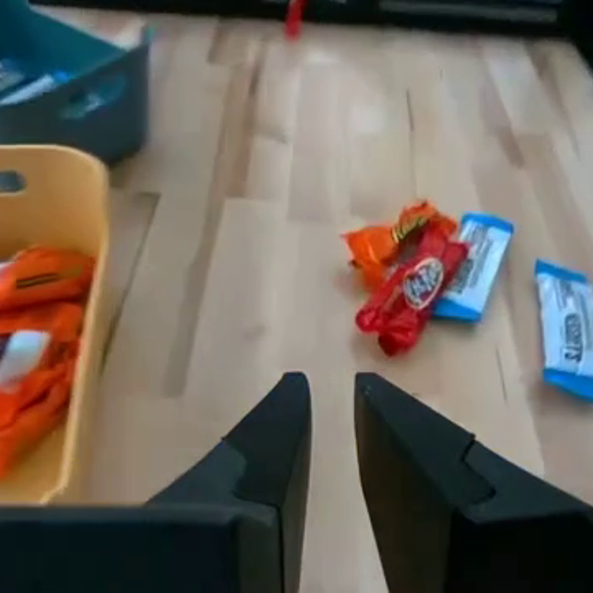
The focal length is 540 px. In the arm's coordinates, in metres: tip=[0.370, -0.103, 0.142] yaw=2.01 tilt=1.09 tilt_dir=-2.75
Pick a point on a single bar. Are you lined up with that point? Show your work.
Single bar: pixel (574, 330)
Spot straight below the gripper: (281, 587)
Gap right in the picture ≈ 0.154 m
Gap up in the picture ≈ 0.120 m
Picture right, in the arm's axes = (cos(yaw), sin(yaw)) = (cos(2.01), sin(2.01)) = (-0.425, 0.905)
Picture up, in the arm's axes = (-sin(yaw), cos(yaw)) = (-0.905, -0.425)
Move = gap right × picture right + gap up × picture up = 0.154 × (-0.425, 0.905) + 0.120 × (-0.905, -0.425) = (-0.174, 0.088) m
Goal = tip + move = (0.370, -0.103) + (-0.174, 0.088) = (0.196, -0.015) m
Length of the move = √((-0.174)² + 0.088²) = 0.195 m
Lined up (within 0.02 m)? 0.195 ≥ 0.02, so no
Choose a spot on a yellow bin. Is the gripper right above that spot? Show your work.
Yellow bin: pixel (0, 165)
Spot straight below the gripper: (281, 587)
Gap right in the picture ≈ -0.147 m
Gap up in the picture ≈ 0.171 m
Picture right, in the arm's axes = (cos(yaw), sin(yaw)) = (cos(2.01), sin(2.01)) = (-0.425, 0.905)
Picture up, in the arm's axes = (-sin(yaw), cos(yaw)) = (-0.905, -0.425)
Move = gap right × picture right + gap up × picture up = -0.147 × (-0.425, 0.905) + 0.171 × (-0.905, -0.425) = (-0.092, -0.206) m
Goal = tip + move = (0.370, -0.103) + (-0.092, -0.206) = (0.278, -0.309) m
Length of the move = √((-0.092)² + (-0.206)²) = 0.226 m
Lined up (within 0.02 m)? 0.226 ≥ 0.02, so no
